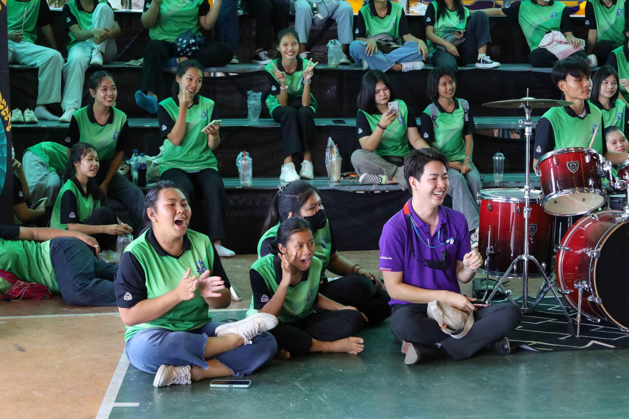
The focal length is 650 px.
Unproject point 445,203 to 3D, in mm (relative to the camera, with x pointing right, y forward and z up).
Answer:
(1127, 5570, 56)

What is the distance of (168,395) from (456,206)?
3.25 m

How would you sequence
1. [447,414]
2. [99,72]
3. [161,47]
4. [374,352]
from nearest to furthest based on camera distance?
1. [447,414]
2. [374,352]
3. [99,72]
4. [161,47]

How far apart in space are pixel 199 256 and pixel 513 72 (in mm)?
4979

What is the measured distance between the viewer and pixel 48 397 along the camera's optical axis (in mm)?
2650

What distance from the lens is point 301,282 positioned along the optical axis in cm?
314

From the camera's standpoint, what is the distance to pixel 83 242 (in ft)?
13.6

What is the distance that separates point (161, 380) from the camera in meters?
2.72

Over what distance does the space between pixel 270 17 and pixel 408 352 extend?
4.89 meters

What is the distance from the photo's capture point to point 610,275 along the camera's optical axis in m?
3.26

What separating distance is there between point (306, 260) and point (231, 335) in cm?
48

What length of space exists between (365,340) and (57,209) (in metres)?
2.45

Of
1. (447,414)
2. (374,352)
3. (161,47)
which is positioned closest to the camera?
(447,414)

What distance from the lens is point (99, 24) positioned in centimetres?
629

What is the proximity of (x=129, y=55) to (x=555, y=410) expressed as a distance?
19.1 ft

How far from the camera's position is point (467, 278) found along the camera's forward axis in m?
3.19

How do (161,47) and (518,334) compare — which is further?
(161,47)

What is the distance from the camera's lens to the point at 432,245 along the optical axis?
3.21m

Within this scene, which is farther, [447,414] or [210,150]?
[210,150]

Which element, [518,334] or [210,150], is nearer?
[518,334]

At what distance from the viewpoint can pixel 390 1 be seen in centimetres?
704

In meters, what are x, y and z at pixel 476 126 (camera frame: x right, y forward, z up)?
(1.56, 6.23, 0.80)

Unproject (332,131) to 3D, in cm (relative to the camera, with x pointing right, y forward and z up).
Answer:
(17, 610, 73)
